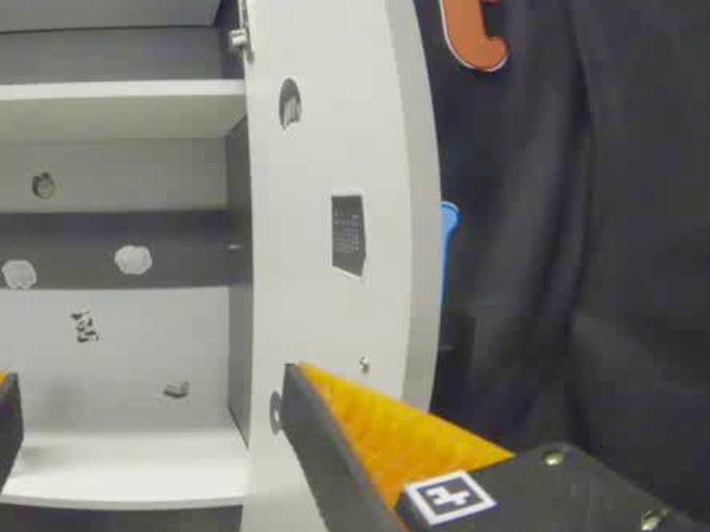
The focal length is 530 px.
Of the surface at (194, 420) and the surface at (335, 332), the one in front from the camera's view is the surface at (335, 332).
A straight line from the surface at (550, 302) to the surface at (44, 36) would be one hundred one centimetres long.
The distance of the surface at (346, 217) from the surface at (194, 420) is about fifty-eight centimetres.
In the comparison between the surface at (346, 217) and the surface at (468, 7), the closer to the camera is the surface at (346, 217).
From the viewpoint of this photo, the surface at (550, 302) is ninety-eight centimetres away.
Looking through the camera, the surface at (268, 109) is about thirty-five centimetres away.
